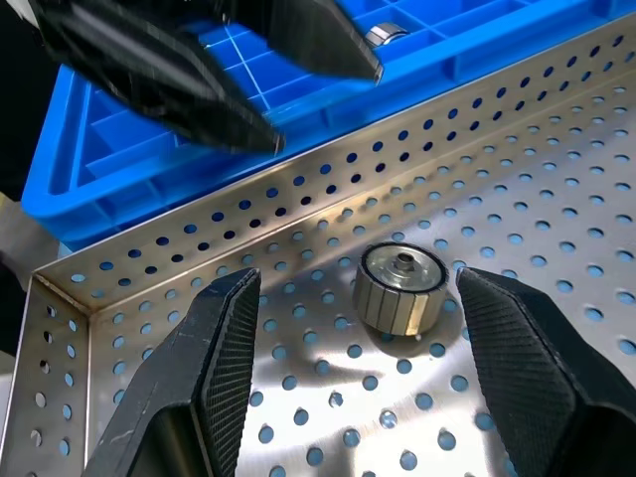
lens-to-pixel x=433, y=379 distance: 152 millimeters.
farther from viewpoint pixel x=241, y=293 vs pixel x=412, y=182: Pixel x=412, y=182.
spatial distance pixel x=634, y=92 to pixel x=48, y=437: 341 millimeters.
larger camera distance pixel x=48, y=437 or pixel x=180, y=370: Pixel x=48, y=437.
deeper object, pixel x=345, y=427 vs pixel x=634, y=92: Pixel x=634, y=92.
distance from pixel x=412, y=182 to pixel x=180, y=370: 185 millimeters.
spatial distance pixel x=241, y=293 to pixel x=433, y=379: 101 millimeters.
